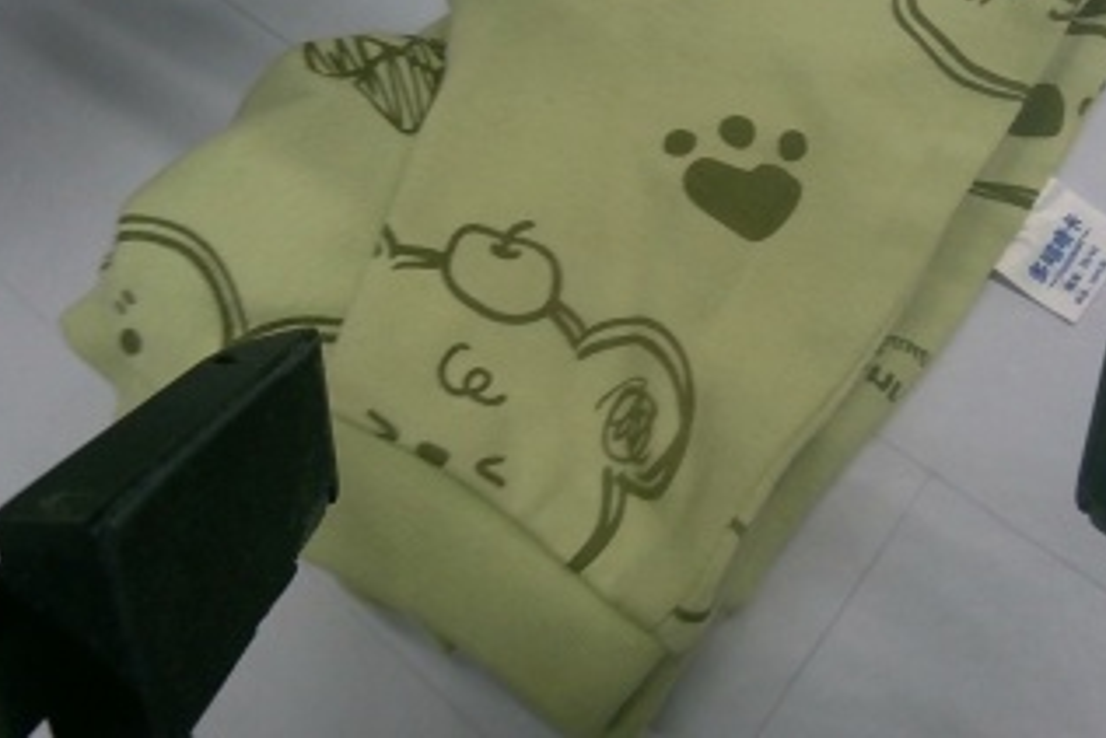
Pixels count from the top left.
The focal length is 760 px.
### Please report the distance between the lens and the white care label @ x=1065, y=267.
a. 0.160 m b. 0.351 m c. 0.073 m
a

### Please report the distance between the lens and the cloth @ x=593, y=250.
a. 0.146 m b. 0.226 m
a

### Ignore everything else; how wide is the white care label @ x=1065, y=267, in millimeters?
19 mm.

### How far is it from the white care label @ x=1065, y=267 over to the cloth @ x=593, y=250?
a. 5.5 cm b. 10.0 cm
b

